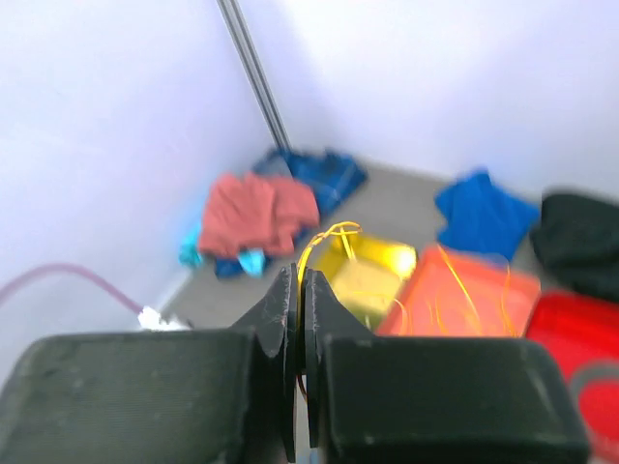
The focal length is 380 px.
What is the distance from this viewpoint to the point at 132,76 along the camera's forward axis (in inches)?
26.88

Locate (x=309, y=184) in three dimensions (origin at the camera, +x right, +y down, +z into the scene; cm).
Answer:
(-0.2, -10.8, 86.0)

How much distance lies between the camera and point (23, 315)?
25.77 inches

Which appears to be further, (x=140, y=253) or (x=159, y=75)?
(x=140, y=253)

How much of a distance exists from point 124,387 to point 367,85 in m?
0.803

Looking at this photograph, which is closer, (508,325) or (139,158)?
(508,325)

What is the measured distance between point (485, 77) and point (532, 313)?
38.1 centimetres

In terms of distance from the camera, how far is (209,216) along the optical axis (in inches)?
31.16

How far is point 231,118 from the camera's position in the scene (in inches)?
35.14

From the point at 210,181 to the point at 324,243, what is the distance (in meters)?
0.319

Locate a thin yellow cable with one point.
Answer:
(325, 238)

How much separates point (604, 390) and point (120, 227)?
0.840 m

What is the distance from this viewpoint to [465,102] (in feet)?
2.202

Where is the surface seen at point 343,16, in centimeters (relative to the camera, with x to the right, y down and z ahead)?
(5.9, -38.7, 67.8)

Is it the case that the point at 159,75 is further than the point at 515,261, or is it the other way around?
the point at 159,75

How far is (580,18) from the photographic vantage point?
495 mm

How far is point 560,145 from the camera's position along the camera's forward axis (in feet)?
2.071

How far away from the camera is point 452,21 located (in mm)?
583
